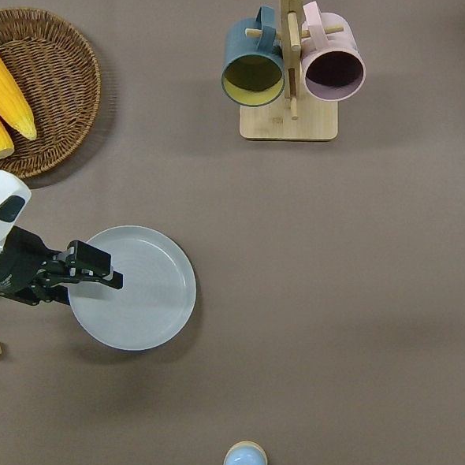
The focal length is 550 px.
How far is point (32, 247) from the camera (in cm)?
64.2
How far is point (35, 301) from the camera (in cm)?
73.0
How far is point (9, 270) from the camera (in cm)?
61.7
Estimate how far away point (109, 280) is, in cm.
72.3
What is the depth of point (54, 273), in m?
0.675
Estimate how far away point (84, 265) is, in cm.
66.8
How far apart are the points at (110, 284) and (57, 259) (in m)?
0.083
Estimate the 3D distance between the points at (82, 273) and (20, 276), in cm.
7.8
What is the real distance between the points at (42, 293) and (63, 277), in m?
0.053
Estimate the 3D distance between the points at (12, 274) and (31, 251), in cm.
3.3
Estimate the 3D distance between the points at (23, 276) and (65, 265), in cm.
5.1
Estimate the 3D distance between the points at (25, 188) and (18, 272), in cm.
9.9
